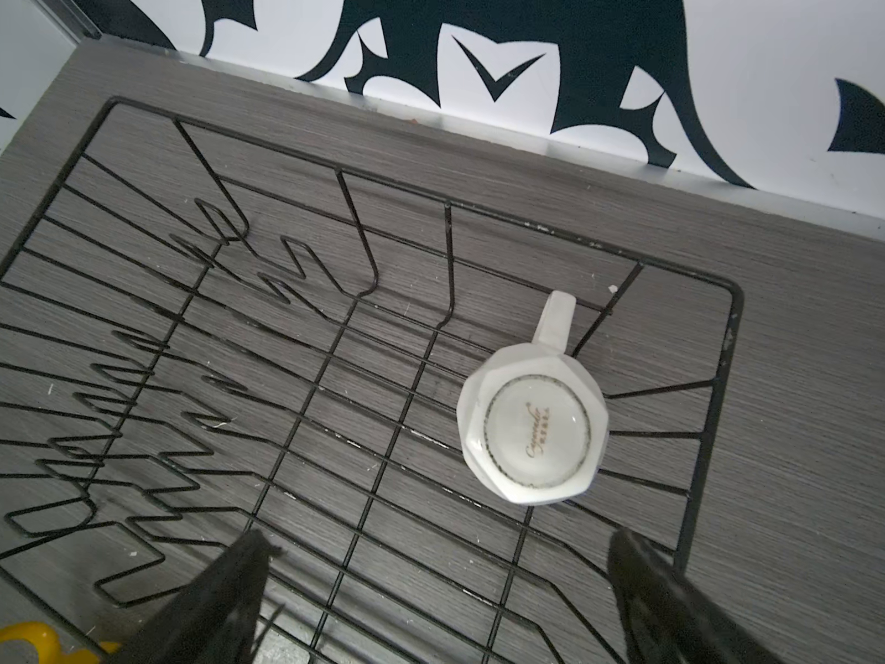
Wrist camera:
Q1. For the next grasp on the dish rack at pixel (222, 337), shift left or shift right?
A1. left

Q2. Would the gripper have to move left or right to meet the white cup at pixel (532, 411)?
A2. right

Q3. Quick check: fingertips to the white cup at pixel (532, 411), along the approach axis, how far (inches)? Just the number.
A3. 2.9

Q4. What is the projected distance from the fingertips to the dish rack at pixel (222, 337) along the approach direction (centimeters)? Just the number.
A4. 25.1

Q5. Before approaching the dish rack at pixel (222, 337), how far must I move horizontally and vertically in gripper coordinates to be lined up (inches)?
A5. 7.9 to the left, then 2.8 down

